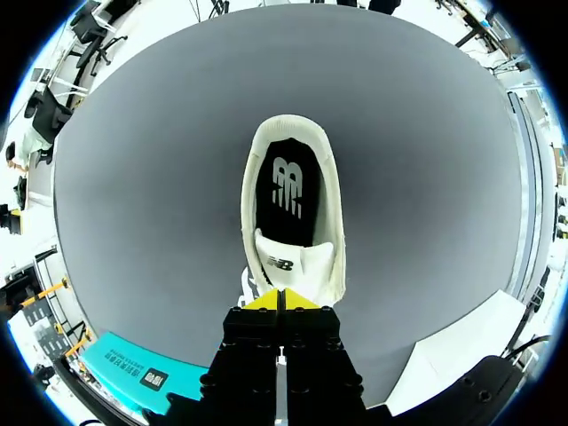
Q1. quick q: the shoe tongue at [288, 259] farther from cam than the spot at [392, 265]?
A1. No

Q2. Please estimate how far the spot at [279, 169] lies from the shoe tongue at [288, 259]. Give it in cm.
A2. 9.6

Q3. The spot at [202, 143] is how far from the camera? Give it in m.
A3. 0.216

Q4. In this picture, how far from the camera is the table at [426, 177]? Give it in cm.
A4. 20.5

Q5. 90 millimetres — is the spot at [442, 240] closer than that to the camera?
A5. No

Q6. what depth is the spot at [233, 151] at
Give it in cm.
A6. 21.6

